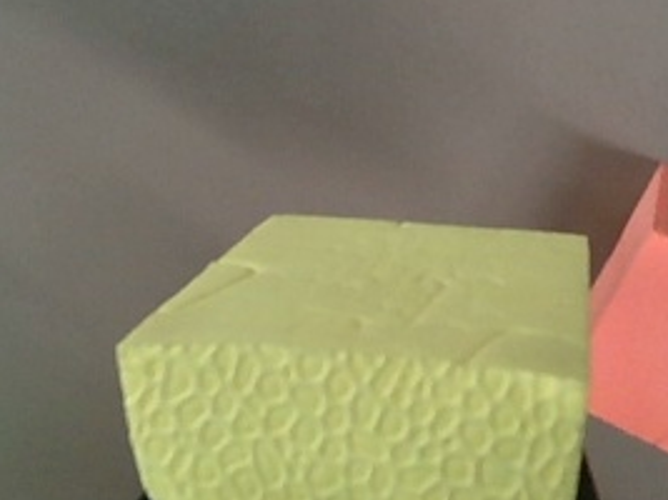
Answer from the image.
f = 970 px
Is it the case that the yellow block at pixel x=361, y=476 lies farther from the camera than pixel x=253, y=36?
No.
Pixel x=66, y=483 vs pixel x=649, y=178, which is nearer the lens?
Pixel x=649, y=178.
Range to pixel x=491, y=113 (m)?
0.319 metres.
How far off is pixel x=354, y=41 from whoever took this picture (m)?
0.326 metres.
